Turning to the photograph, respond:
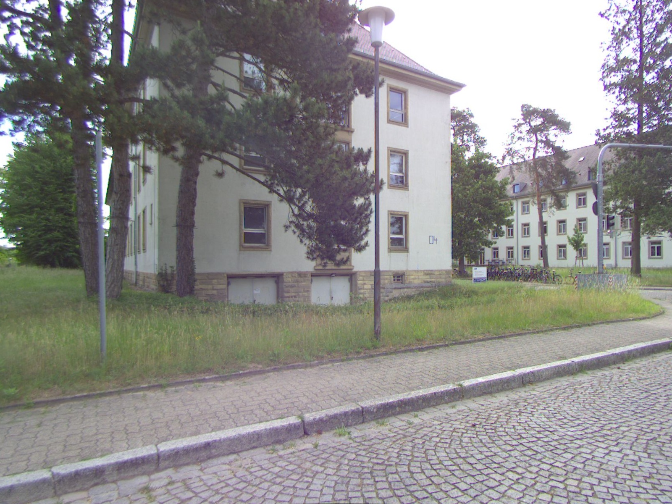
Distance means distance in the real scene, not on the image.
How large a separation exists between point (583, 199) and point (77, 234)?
61.8 metres

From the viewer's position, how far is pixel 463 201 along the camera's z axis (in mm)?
36207

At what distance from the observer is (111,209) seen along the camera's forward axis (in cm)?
1191

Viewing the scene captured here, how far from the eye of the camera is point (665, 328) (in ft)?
27.7

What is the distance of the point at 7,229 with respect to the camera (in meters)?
43.0

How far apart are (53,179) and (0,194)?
6.61 m

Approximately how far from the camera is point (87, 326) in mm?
6525

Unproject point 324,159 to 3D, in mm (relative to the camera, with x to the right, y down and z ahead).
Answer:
(-259, -2062, 9620)

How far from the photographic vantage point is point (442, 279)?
25158 mm

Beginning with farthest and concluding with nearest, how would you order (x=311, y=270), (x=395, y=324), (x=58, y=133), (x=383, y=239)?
(x=383, y=239)
(x=311, y=270)
(x=58, y=133)
(x=395, y=324)

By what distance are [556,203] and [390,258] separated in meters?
39.3

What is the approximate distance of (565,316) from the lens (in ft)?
30.3

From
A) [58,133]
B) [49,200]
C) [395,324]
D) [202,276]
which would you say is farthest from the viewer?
[49,200]

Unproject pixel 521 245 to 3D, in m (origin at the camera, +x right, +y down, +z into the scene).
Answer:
(29.86, -1.01, 66.07)

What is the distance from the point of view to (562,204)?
2361 inches

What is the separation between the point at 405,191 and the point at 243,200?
31.3 ft

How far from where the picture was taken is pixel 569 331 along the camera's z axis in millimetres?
8078

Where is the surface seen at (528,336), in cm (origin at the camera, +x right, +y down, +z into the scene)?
(359, 151, 763)

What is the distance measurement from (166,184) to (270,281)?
244 inches

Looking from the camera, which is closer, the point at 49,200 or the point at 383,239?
the point at 383,239

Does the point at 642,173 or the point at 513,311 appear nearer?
the point at 513,311

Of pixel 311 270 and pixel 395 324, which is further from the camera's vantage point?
pixel 311 270

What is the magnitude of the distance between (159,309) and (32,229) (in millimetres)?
39084
